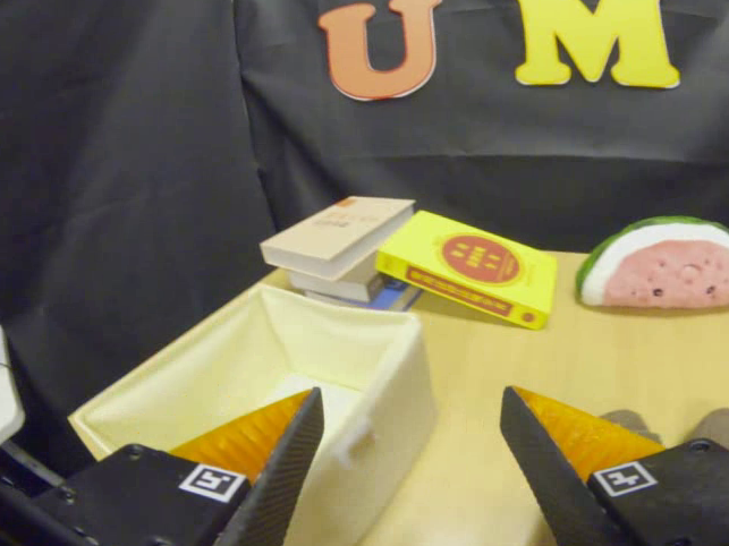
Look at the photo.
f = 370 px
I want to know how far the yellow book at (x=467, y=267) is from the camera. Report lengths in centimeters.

50.7 cm

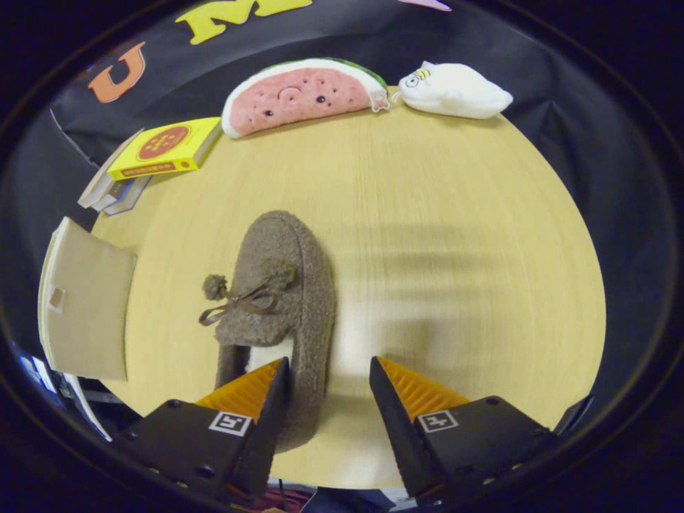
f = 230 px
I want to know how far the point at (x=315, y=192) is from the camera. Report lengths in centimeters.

26.0 cm

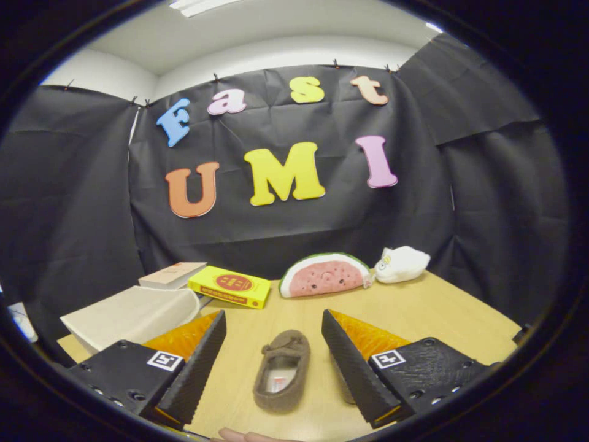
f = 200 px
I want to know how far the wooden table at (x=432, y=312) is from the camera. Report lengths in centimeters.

34.4 cm

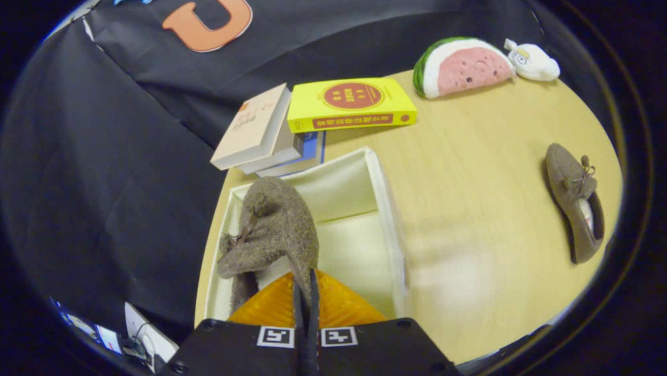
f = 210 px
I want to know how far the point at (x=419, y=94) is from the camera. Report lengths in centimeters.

45.4 cm

